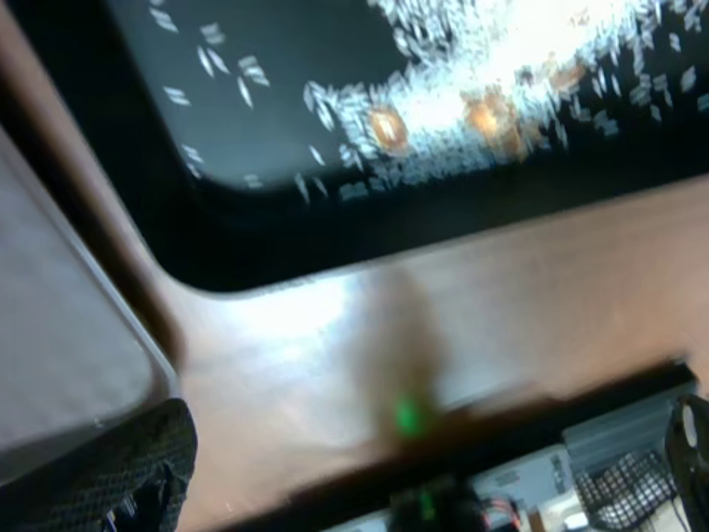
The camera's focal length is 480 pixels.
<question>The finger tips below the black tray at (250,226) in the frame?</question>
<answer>Yes.</answer>
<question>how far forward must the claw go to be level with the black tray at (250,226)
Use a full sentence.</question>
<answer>In the gripper's forward direction, the gap from the tips to the black tray at (250,226) measures 12.1 cm.</answer>
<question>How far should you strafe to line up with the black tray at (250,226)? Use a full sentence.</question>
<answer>I need to move sideways to line up with the black tray at (250,226), and the move is 7.4 cm left.</answer>
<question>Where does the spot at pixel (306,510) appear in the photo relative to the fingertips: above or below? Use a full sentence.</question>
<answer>The spot at pixel (306,510) appears below the fingertips in the photo.</answer>
